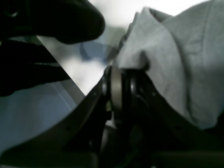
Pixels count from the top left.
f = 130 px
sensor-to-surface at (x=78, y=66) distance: 11 inches
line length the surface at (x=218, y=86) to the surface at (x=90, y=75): 8 inches
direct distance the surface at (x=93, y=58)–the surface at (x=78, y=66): 2 inches
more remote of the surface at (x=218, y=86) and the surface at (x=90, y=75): the surface at (x=90, y=75)
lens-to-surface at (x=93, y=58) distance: 10 inches
